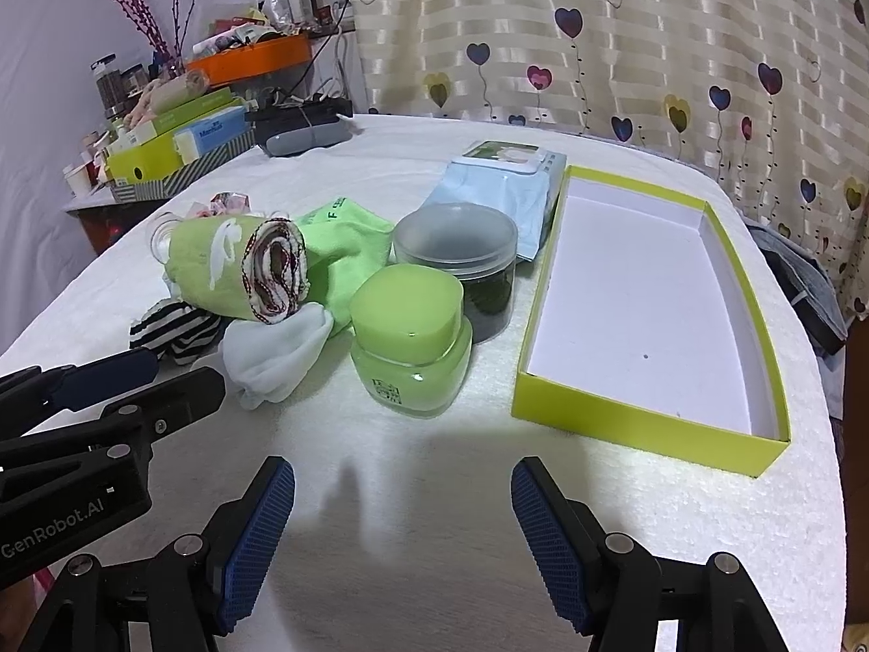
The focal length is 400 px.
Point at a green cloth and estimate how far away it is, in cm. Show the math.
Location: (345, 238)
Opposite edges: (306, 298), (362, 207)
Span in pixels = sqrt((362 - 306)^2 + (298 - 207)^2) = 107 px
True span ≈ 6.4 cm
Depth = focal length * true span / span in pixels = 400 * 6.4 / 107 = 23.9 cm
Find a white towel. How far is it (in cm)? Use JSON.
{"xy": [266, 359], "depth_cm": 18.3}
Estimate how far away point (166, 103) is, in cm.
59.8
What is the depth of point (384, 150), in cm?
48.5
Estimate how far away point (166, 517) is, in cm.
17.2
